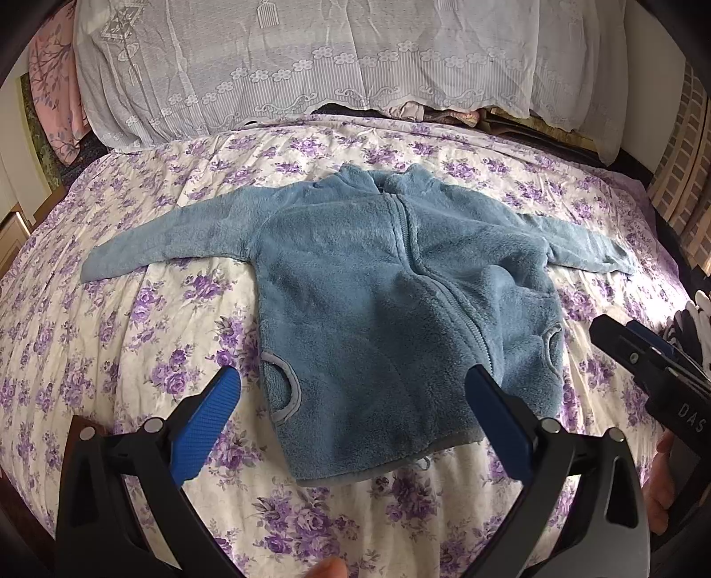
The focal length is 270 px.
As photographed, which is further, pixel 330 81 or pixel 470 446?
pixel 330 81

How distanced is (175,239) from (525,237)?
1.431 feet

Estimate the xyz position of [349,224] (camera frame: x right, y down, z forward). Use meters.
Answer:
(-0.003, -0.077, 0.304)

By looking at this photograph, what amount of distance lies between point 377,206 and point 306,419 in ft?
0.780

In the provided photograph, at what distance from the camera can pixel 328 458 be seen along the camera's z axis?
165 millimetres

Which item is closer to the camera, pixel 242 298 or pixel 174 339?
pixel 174 339

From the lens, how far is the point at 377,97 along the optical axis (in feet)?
1.957

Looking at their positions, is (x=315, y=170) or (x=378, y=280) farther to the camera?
(x=315, y=170)

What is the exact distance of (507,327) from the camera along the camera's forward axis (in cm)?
23.5

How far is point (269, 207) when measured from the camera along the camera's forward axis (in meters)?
0.332

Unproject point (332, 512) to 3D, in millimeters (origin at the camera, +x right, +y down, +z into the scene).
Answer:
(-15, 165, 156)

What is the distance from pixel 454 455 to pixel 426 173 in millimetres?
406

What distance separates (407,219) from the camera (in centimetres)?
30.2

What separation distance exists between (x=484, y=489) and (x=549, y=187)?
1.946 ft

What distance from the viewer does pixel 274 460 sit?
0.593ft

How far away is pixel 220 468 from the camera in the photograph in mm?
167

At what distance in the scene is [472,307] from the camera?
0.656ft

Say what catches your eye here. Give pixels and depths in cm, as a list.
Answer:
- blue fleece jacket (382, 285): 27.4 cm
- floral bedspread (133, 338): 21.4 cm
